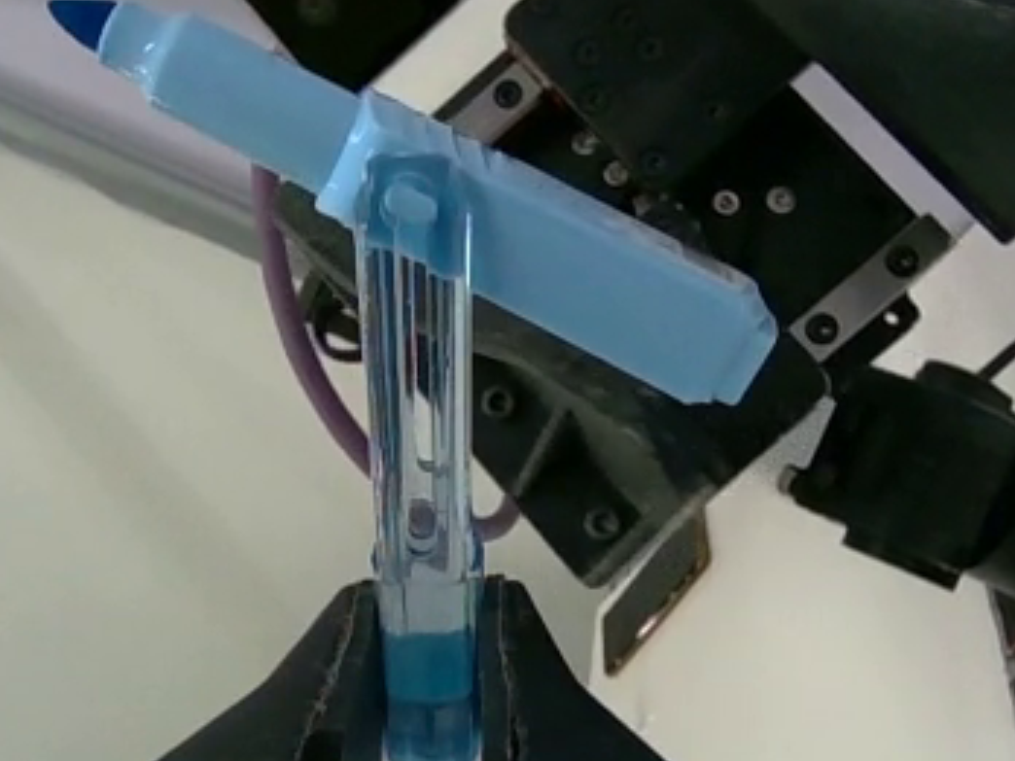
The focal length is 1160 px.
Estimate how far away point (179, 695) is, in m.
1.336
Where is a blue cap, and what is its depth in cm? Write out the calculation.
Pixel: (561, 258)
Edge pixels: (102, 29), (763, 363)
Apparent size = sqrt((763 - 102)^2 + (363 - 29)^2) = 741 px
True size: about 8.1 cm
Distance = focal length * true size / apparent size = 1160 * 8.1 / 741 = 12.7 cm
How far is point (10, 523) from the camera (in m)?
1.154
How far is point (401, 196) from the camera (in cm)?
11.8
